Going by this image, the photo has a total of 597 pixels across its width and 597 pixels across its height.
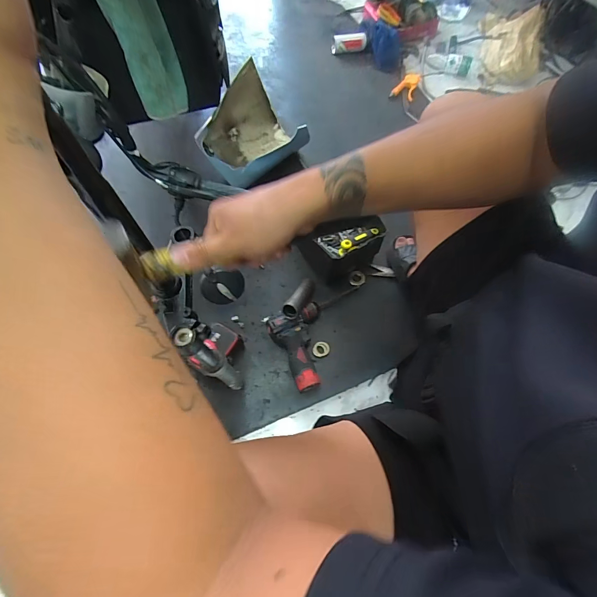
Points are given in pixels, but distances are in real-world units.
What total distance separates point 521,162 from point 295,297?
54.3 centimetres

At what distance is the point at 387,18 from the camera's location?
151.4 cm

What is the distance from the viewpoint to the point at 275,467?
29.4 cm

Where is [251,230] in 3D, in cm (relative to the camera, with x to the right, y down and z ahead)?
(-4.4, -6.4, 32.2)

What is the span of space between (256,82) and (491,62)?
1072 mm

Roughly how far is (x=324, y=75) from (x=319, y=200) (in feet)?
4.364

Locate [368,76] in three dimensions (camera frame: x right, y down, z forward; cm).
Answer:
(27.9, -89.3, 139.3)

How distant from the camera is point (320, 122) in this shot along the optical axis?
1.281m

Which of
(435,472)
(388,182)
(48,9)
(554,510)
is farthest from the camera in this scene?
(48,9)

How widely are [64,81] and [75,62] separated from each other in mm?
51

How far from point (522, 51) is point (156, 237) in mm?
1615

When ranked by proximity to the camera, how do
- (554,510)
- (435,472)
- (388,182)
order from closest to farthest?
1. (554,510)
2. (435,472)
3. (388,182)

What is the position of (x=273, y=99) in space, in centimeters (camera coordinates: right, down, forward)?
(-9.4, -74.5, 130.0)

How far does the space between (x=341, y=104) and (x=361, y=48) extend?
35.5 cm

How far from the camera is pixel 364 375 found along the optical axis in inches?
32.86

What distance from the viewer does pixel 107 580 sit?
0.338ft

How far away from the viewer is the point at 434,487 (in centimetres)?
29.6

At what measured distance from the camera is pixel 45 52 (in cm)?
53.1

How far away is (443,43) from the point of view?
1.555m

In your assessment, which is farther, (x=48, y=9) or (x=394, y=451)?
(x=48, y=9)

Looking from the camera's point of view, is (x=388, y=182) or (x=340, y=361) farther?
(x=340, y=361)

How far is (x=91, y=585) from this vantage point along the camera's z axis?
0.334ft

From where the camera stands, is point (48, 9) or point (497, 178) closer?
point (497, 178)
